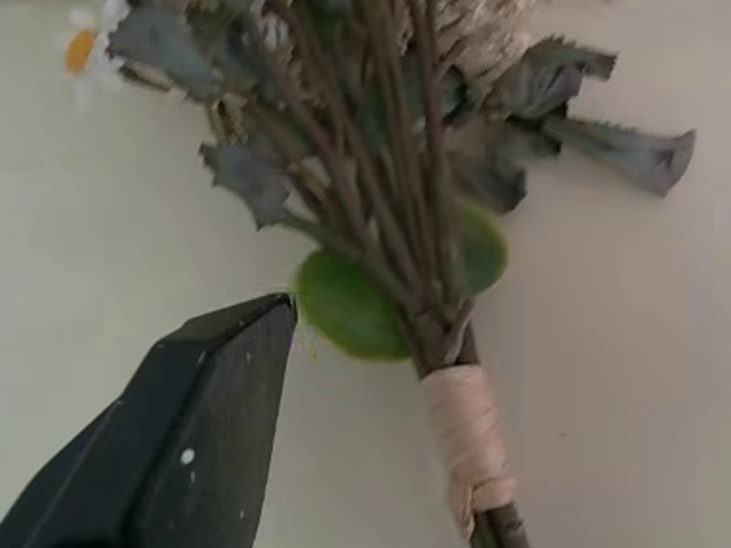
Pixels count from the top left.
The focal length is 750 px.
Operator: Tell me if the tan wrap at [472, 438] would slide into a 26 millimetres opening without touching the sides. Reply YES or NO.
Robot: YES
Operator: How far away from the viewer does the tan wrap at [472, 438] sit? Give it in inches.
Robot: The camera is separated from the tan wrap at [472, 438] by 5.6 inches.
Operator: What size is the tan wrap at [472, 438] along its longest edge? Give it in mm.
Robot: The length of the tan wrap at [472, 438] is about 27 millimetres.
